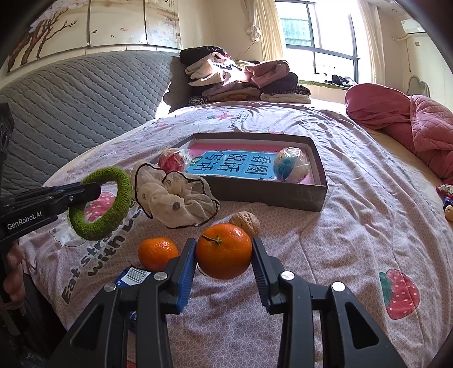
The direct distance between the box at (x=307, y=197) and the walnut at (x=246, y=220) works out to 8.9 centimeters.
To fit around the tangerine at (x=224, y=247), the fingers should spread 3.6 centimeters.
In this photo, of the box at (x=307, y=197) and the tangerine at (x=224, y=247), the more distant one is the box.
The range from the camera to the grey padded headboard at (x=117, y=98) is 70.8 centimeters.
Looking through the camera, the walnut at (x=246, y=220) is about 16.7 centimeters away.
